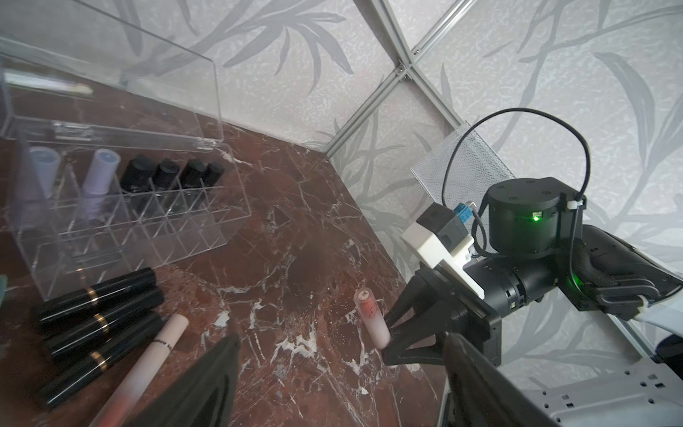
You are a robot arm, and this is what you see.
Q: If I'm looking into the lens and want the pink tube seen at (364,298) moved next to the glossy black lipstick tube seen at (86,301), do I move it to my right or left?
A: right
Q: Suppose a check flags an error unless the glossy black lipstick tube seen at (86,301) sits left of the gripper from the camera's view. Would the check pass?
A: yes
